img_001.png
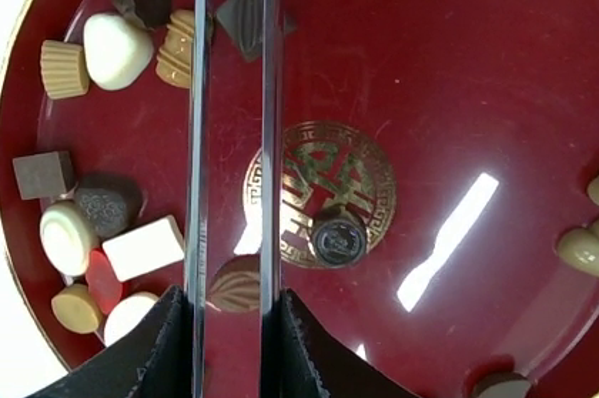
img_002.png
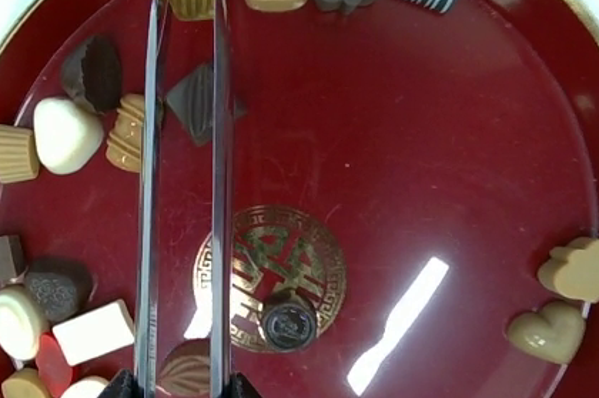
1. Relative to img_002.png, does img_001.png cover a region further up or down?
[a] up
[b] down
b
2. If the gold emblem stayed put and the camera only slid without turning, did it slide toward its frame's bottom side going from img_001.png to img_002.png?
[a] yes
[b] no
b
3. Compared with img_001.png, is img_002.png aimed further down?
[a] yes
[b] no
b
